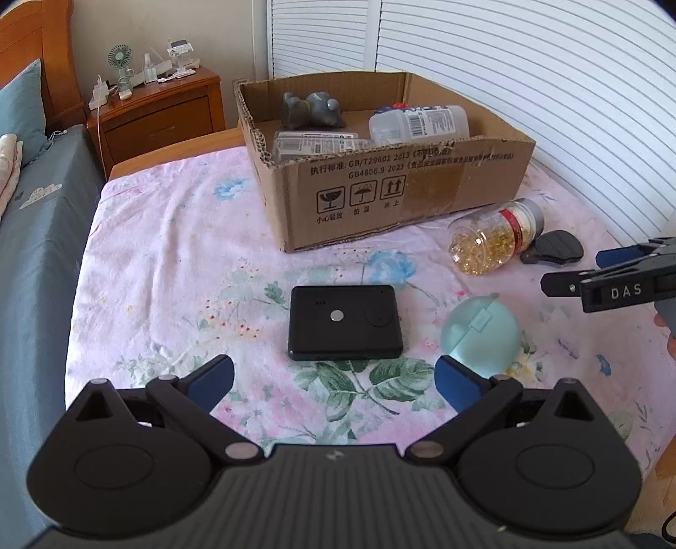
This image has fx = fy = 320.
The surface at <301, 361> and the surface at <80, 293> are 20.1 cm apart.
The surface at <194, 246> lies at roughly 23.7 cm from the camera.
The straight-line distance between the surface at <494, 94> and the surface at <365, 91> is 28.3 cm.
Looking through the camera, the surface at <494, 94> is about 46.0 cm away.
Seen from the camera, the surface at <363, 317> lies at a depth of 19.0 cm.
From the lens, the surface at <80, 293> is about 20.2 cm away.
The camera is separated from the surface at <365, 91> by 38.4 cm.
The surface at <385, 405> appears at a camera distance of 16.5 cm.
